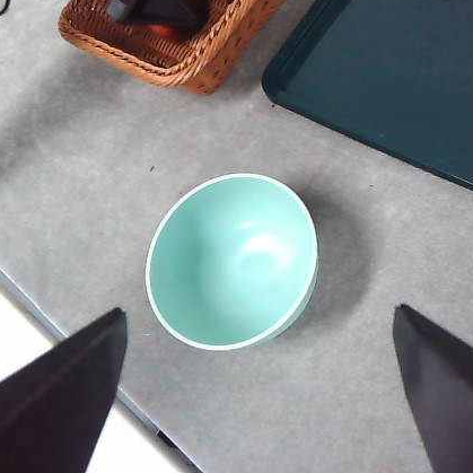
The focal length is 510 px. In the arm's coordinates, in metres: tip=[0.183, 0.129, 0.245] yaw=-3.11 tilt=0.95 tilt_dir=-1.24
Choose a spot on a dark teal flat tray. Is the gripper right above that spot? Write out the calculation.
Dark teal flat tray: pixel (454, 79)
Where the gripper would land: (399, 427)
Error right in the picture ≈ 0.073 m
Error up in the picture ≈ 0.237 m
Picture right, in the arm's axes = (cos(yaw), sin(yaw)) = (cos(-3.11), sin(-3.11)) = (-1.000, -0.032)
Picture up, in the arm's axes = (-sin(yaw), cos(yaw)) = (0.032, -1.000)
Move = error right × picture right + error up × picture up = 0.073 × (-1.000, -0.032) + 0.237 × (0.032, -1.000) = (-0.065, -0.239) m
New position = tip + move = (0.183, 0.129) + (-0.065, -0.239) = (0.118, -0.110) m
Length of the move = √((-0.065)² + (-0.239)²) = 0.248 m
Lined up (within 0.02 m)? 0.248 ≥ 0.02, so no
